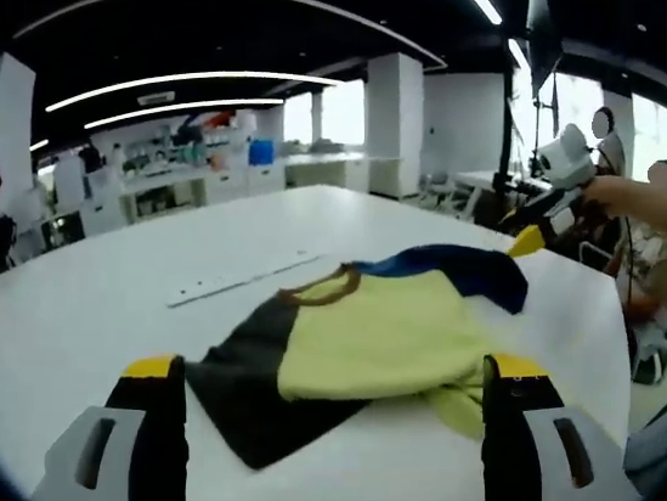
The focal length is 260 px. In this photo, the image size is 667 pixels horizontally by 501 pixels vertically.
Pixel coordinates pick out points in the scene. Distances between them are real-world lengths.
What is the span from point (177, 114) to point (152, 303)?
6745 mm

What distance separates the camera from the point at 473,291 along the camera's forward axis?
351mm

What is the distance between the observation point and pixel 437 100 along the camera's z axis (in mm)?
4155

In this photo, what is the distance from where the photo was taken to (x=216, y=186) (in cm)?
203.6

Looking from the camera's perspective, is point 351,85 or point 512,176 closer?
point 512,176

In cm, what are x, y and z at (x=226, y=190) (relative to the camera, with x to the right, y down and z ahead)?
(-94.3, -53.1, 210.1)

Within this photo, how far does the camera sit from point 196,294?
0.353 m

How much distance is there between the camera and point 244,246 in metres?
0.525

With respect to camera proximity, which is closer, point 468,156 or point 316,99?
point 468,156

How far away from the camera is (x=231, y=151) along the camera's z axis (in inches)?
83.98

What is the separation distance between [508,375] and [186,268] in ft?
1.634

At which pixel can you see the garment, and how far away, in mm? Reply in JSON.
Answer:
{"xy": [359, 341], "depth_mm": 272}

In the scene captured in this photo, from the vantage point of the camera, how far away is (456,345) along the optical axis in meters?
0.223

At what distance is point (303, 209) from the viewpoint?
78.5 cm

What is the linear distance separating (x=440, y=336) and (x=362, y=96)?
5.535m

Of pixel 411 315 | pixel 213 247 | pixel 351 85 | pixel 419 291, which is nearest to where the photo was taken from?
pixel 411 315

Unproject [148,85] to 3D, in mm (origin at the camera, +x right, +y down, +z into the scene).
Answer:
(-3908, -3487, 3552)

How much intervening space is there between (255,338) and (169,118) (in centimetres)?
675.7
